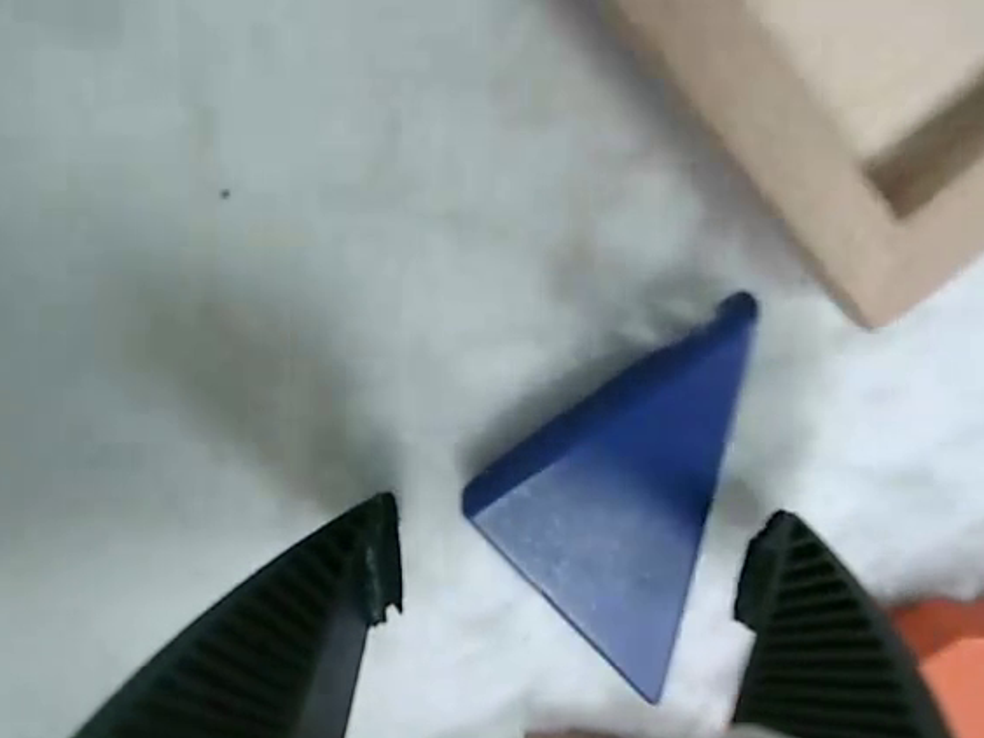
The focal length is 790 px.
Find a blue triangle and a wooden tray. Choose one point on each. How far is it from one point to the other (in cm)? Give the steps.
Blue triangle: at (621, 504), depth: about 12.9 cm
Wooden tray: at (778, 119), depth: about 10.4 cm
Gap across the image: about 5.5 cm
Depth gap = 12.9 - 10.4 = 2.5 cm
Straight-line distance = sqrt(gap across the image^2 + depth gap^2) = sqrt(5.5^2 + 2.5^2) = 6.0 cm
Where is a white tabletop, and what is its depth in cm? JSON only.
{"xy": [133, 257], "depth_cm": 11.8}
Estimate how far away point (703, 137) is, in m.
0.11
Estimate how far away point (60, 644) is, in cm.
14.7
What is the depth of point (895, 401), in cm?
12.7
